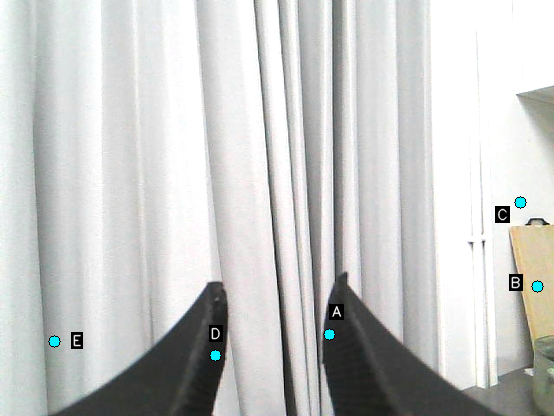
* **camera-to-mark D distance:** 0.090 m
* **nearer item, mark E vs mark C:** mark E
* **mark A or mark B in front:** mark A
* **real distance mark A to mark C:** 1.177 m
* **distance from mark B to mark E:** 1.076 m
